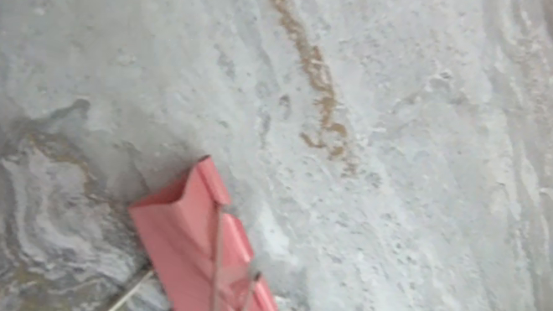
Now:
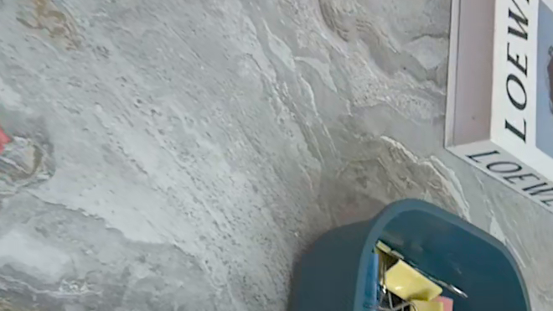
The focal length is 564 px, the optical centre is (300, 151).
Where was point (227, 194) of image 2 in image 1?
out of view
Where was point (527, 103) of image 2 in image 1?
out of view
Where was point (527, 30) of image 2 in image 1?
out of view
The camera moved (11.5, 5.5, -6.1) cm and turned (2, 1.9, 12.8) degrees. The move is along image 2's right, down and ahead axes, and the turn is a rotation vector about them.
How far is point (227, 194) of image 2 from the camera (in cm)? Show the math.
Same point in image 1: out of view, so can't triangulate
Estimated depth ≈ 29.8 cm
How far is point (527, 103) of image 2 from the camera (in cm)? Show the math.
Same point in image 1: out of view, so can't triangulate
Estimated depth ≈ 44.6 cm
